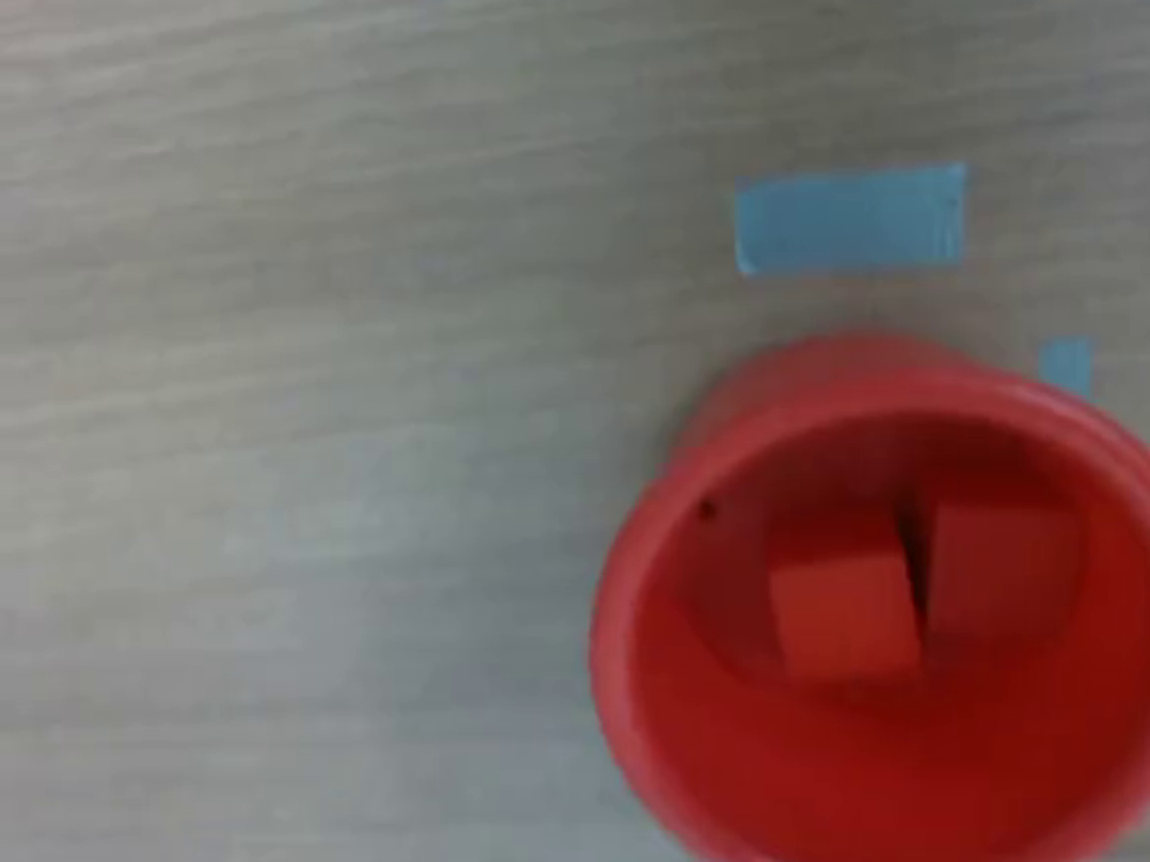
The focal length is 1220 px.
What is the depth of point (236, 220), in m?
0.243
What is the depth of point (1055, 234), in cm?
23.5
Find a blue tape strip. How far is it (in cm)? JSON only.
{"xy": [893, 218], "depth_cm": 23.6}
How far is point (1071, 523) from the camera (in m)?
0.218
